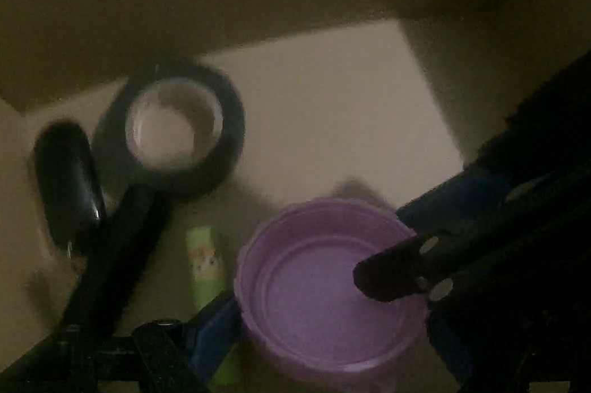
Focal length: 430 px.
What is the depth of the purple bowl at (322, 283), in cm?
16.0
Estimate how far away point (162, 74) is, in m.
0.179
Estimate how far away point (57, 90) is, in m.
0.173
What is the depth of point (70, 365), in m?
0.075
